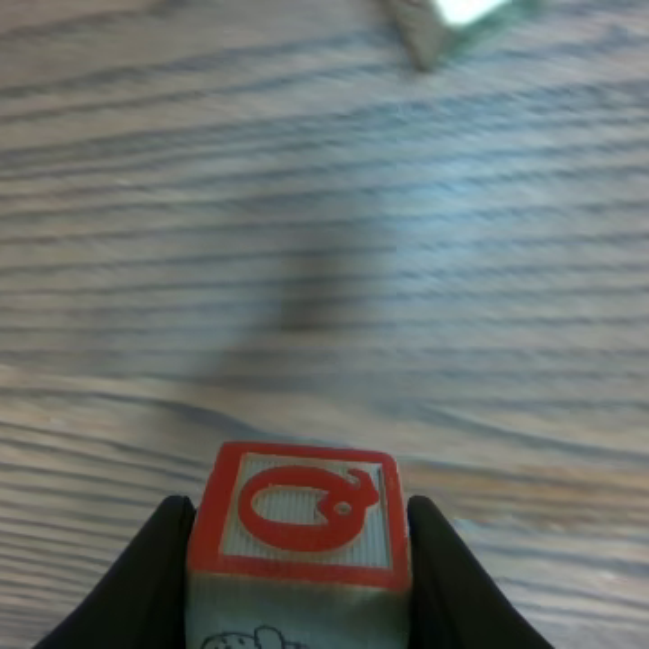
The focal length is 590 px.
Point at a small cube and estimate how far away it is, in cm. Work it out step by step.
Location: (300, 539)
Endpoints: (190, 545), (408, 545)
Size in the image = 408 - 190 = 218 px
True size ≈ 2.8 cm
Depth = focal length · true size / size in the image = 590 · 2.8 / 218 = 7.6 cm
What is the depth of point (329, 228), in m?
0.159
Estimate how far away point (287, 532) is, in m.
0.078
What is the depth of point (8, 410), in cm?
17.0
